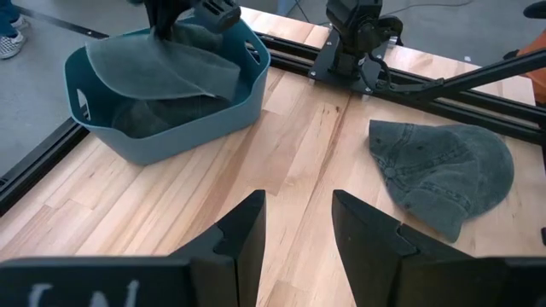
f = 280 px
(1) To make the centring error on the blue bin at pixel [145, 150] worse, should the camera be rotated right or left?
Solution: right
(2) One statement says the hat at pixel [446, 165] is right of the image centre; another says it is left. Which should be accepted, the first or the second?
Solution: the first
